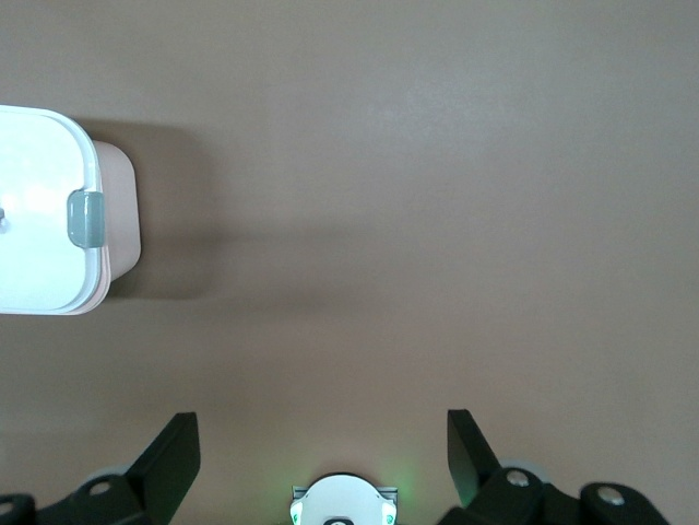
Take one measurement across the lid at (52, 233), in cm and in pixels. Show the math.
True size ≈ 23.8 cm
Edge pixels: (52, 112), (52, 313)
Apparent size = 313 − 112 = 201 px
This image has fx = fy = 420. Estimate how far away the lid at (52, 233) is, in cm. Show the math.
Distance from the camera = focal length × true size / apparent size = 420 × 23.8 / 201 = 49.7 cm
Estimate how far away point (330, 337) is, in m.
0.68
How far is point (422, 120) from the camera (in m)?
0.60
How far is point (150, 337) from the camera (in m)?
0.69
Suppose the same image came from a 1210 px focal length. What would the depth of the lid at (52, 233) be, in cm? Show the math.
Distance from the camera = focal length × true size / apparent size = 1210 × 23.8 / 201 = 143.3 cm
